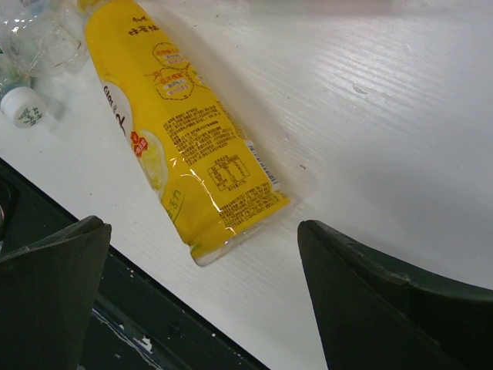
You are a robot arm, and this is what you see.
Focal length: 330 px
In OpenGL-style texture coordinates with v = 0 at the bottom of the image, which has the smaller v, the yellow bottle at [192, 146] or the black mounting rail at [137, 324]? the black mounting rail
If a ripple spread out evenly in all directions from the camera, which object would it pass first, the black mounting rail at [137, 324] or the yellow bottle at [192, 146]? the yellow bottle
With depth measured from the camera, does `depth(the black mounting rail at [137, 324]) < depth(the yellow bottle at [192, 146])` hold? no
